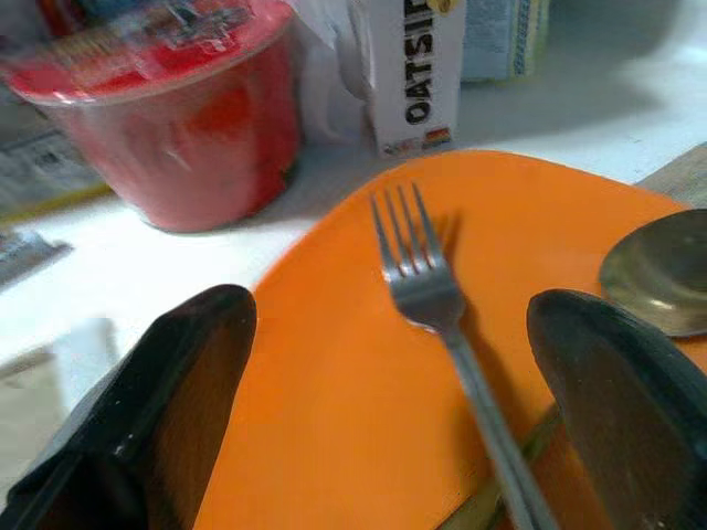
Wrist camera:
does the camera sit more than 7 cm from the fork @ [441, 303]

Yes

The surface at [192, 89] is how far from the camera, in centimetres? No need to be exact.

Maybe 18 cm.

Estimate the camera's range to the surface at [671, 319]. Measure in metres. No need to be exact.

The camera is 0.15 m from the surface at [671, 319].

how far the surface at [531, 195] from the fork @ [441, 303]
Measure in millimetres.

~68 mm

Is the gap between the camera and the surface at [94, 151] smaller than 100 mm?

No

